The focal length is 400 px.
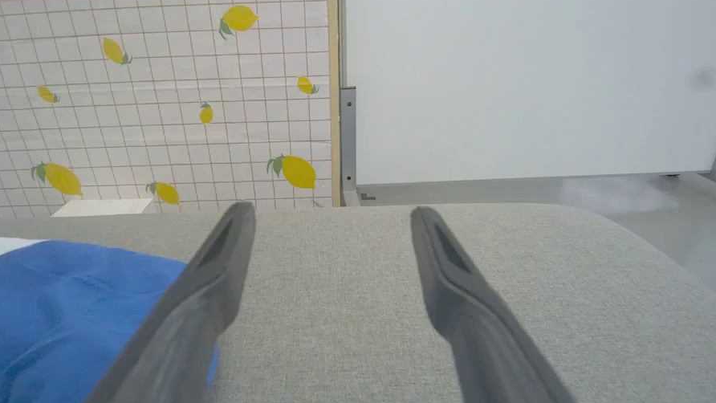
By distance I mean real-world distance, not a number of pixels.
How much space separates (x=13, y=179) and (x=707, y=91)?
1834 mm

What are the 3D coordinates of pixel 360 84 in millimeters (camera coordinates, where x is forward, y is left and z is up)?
(1017, -8, 302)

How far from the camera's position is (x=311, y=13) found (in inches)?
31.41

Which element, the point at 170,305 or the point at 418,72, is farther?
the point at 418,72

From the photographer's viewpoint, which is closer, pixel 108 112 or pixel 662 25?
pixel 108 112

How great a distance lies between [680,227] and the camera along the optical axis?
3.681 feet

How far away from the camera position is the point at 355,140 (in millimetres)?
1073

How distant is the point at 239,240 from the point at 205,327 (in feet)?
0.07

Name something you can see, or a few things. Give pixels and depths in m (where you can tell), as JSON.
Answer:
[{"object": "lemon-patterned wall", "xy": [85, 100], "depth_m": 0.827}, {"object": "garment", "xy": [46, 326]}]

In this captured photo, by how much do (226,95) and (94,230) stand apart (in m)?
0.52

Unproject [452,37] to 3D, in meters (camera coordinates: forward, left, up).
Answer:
(0.985, -0.233, 0.407)

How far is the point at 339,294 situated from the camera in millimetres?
321

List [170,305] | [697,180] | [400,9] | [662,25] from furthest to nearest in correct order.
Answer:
[697,180]
[662,25]
[400,9]
[170,305]

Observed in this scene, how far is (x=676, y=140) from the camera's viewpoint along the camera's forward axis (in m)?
1.18

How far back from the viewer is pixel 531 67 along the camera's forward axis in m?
1.04

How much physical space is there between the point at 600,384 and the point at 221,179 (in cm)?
85.4

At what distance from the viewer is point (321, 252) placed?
0.38m

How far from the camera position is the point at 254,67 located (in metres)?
0.83
